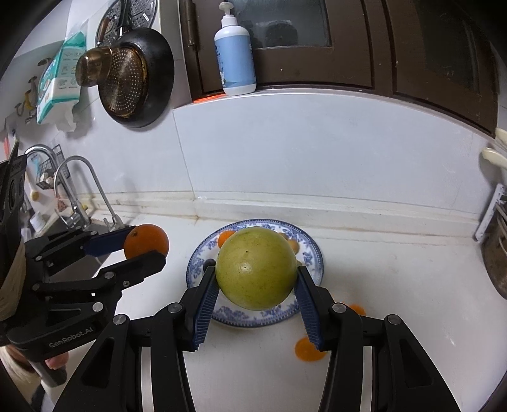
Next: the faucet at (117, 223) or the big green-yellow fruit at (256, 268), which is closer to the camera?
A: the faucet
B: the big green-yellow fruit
B
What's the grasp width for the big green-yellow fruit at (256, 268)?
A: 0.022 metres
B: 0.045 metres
B
